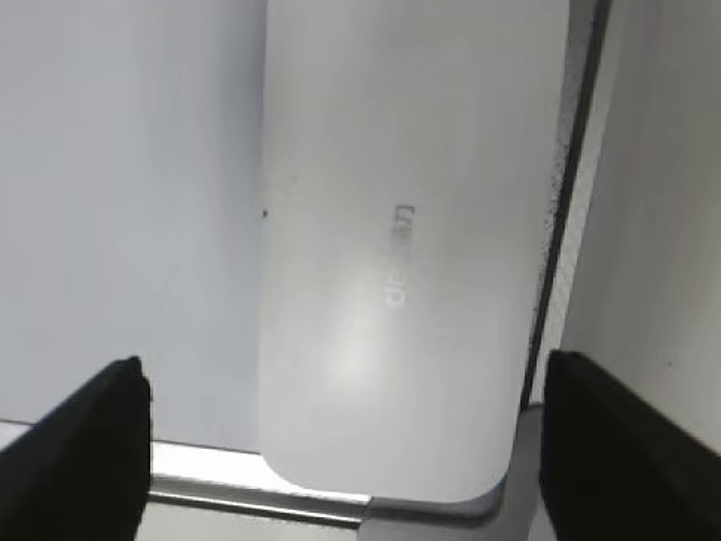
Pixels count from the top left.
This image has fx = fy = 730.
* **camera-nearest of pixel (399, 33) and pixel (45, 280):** Pixel (399, 33)
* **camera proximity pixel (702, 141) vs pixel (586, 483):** Pixel (586, 483)
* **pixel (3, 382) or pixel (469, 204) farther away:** Pixel (3, 382)
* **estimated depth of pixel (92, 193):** 188 millimetres
